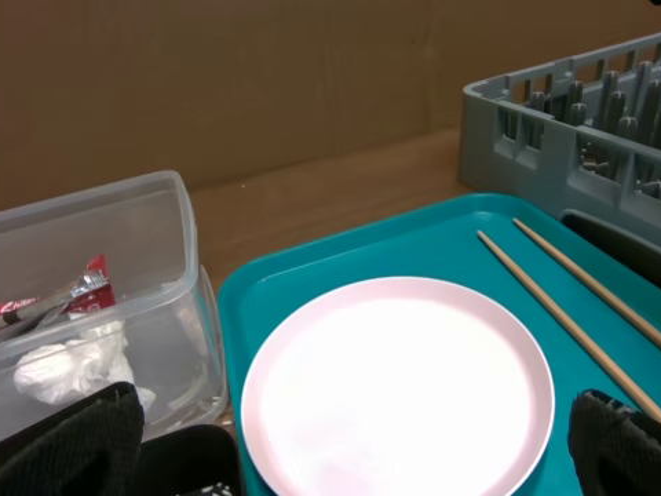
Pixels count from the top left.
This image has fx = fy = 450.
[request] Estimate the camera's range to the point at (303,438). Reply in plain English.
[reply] 26.6 cm, roughly.
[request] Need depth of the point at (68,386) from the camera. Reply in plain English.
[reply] Maybe 25.3 cm.
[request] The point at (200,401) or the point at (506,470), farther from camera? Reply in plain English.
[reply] The point at (200,401) is more distant.
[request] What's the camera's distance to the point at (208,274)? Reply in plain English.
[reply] About 43.5 cm from the camera.
